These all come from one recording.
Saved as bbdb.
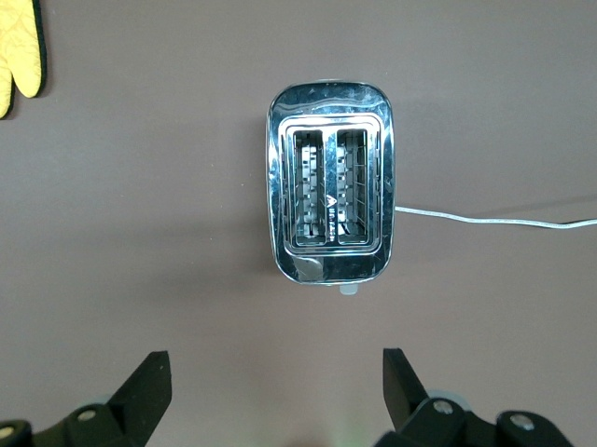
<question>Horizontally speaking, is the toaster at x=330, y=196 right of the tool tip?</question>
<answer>yes</answer>
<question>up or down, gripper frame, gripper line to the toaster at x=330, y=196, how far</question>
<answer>6.2cm up</answer>
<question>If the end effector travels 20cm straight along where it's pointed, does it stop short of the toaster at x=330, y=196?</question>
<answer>yes</answer>
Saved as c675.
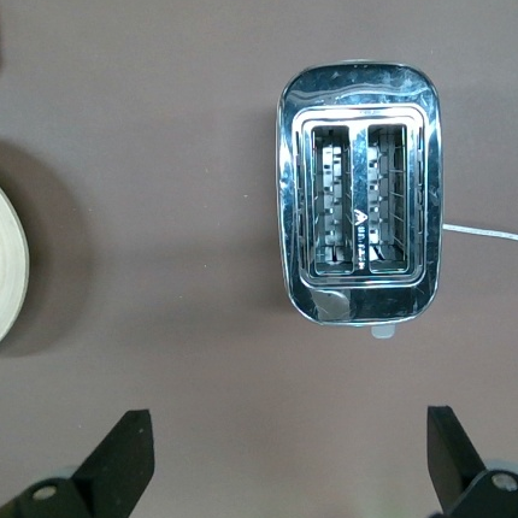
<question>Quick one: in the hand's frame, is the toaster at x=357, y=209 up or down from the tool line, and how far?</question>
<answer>6.2cm up</answer>
